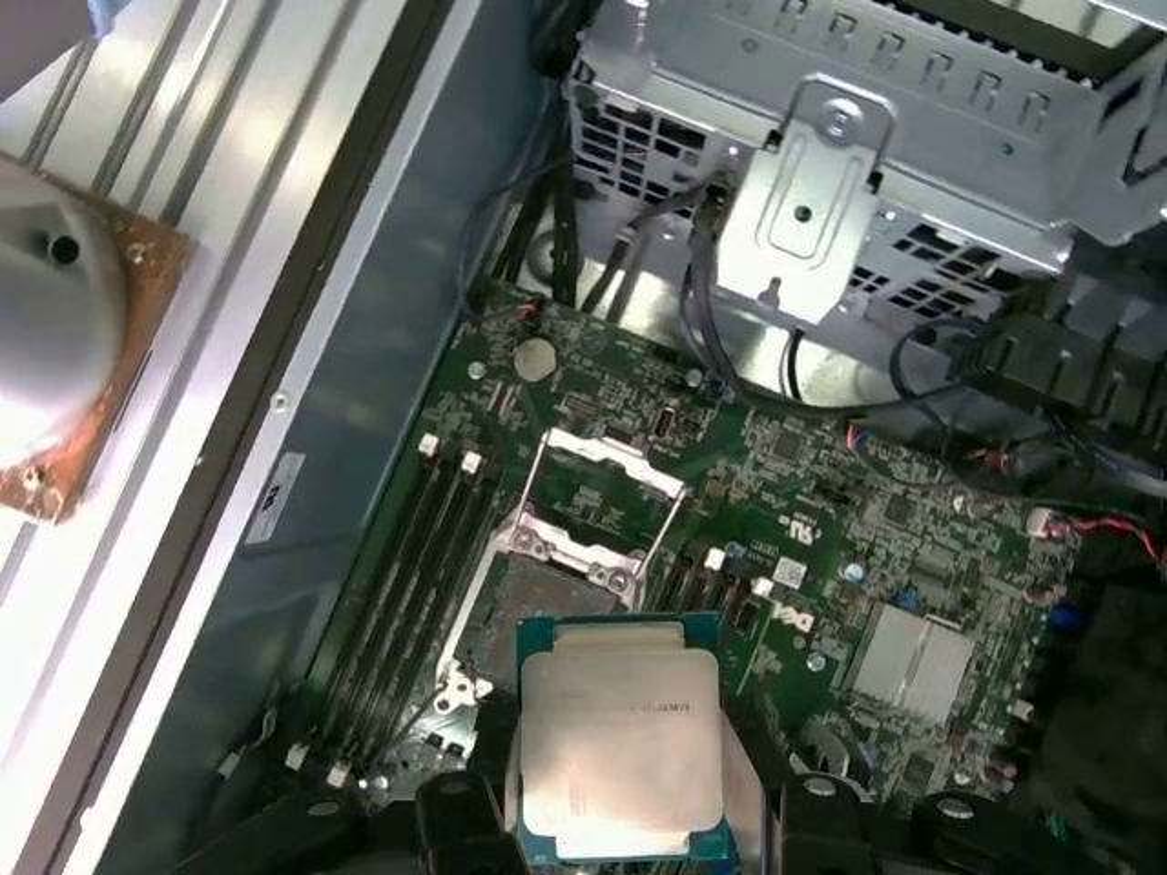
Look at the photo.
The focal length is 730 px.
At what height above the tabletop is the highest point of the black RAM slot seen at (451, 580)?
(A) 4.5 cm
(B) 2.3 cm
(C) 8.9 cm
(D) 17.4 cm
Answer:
B
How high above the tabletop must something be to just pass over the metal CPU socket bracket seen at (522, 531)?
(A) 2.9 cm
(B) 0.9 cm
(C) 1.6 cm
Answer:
A
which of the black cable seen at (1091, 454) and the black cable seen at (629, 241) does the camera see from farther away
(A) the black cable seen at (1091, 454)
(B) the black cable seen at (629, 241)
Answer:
B
